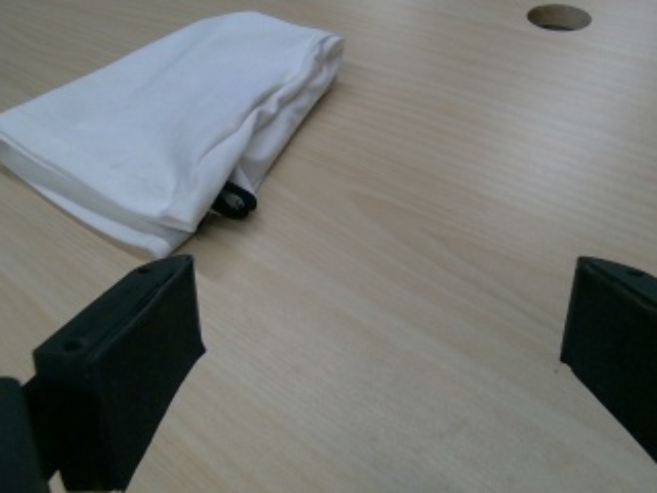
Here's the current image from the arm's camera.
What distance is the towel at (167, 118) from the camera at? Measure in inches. 11.0 inches
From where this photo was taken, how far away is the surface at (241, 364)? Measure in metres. 0.192 metres
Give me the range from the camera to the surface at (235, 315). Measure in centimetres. 20.9 centimetres
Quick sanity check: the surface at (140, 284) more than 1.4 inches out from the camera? Yep
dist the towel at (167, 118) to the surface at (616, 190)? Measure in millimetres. 263 millimetres
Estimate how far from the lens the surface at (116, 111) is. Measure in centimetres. 29.5 centimetres
